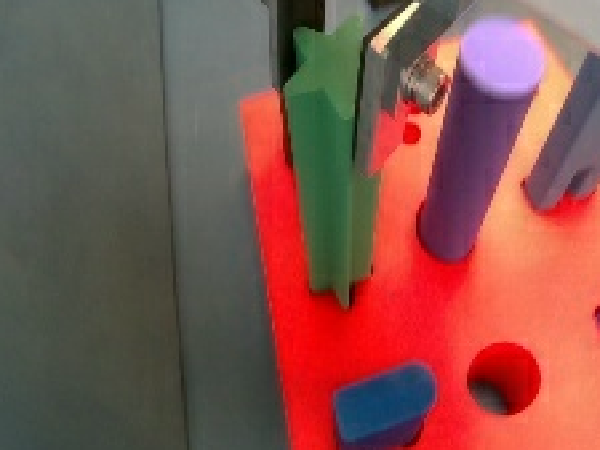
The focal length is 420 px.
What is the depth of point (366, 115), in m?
0.12
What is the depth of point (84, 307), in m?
0.24
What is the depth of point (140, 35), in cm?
37.9
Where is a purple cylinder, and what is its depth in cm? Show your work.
Location: (500, 65)
Endpoints: (442, 130), (509, 147)
Span in pixels = √((509 - 442)² + (147 - 130)²) = 69 px
Actual span ≈ 2.8 cm
Depth = focal length · actual span / span in pixels = 420 · 2.8 / 69 = 17.0 cm
